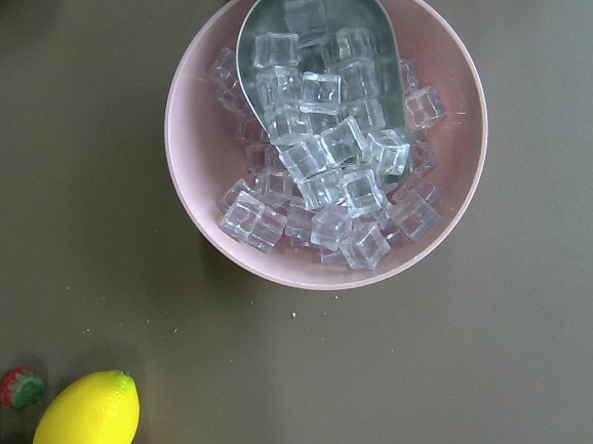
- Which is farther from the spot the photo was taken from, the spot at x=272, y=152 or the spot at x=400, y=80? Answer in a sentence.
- That would be the spot at x=272, y=152.
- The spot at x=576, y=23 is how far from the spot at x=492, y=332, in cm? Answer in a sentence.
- The distance is about 26.0 centimetres.
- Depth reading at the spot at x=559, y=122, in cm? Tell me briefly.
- Depth: 38.7 centimetres.
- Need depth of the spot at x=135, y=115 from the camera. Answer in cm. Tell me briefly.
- Maybe 39.3 centimetres.
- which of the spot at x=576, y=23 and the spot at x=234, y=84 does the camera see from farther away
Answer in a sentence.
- The spot at x=576, y=23 is deeper.
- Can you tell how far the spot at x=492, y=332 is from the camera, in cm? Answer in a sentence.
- That's 38.7 centimetres.
